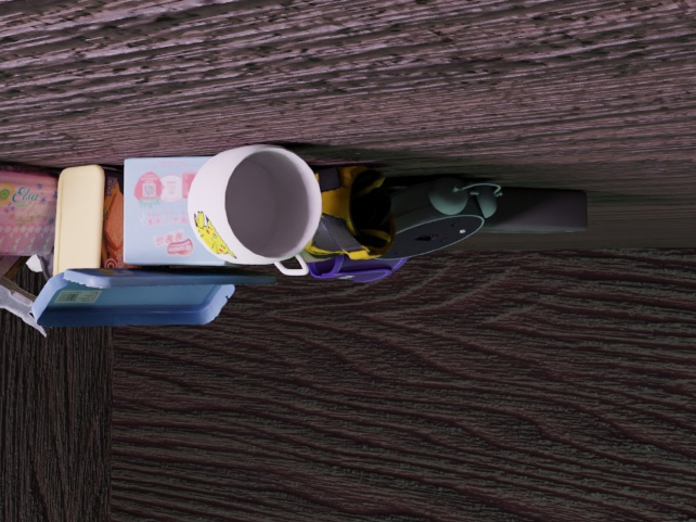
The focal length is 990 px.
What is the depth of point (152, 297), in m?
0.883
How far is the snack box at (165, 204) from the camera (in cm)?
89.2
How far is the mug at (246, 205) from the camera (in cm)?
79.2
